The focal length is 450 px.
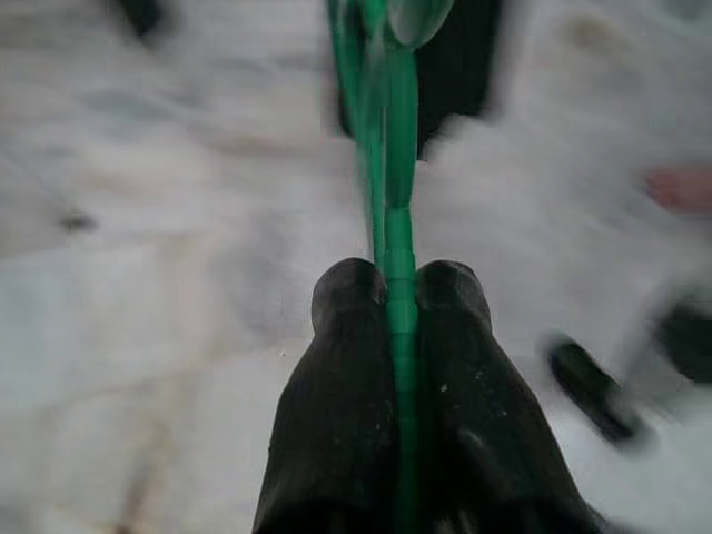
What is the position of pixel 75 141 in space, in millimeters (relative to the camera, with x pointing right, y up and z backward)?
(-552, 251, -862)

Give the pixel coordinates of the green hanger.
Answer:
[387,167]

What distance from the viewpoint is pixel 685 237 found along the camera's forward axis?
0.796 m

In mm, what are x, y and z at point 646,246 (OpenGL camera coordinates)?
(514, 43, -792)

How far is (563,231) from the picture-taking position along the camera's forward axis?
31.40 inches

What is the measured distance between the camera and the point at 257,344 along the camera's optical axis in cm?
75.1

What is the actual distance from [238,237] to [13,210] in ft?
1.429

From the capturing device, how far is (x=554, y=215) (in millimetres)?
807

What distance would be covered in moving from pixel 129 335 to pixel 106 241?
0.593 feet

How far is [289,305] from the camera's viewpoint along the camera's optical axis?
0.768m

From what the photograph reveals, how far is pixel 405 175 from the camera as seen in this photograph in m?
0.089

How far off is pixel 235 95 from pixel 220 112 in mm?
48

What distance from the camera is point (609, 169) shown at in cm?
83.1

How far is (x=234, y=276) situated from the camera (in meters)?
0.785

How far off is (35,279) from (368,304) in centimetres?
93.2
